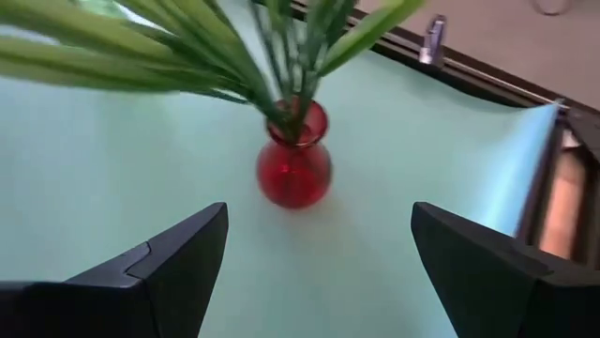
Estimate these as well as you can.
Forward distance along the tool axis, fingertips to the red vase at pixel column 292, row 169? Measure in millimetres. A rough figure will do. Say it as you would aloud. One hundred twenty-nine millimetres.
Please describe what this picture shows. The picture shows a small, glossy red vase holding long green leaves on a pale blue-green surface, with two dark gripper fingers visible in the foreground.
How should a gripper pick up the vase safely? It should grip the vase gently around its body and keep it upright, as it may be fragile.
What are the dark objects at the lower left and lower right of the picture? They are the two fingers of the gripper.
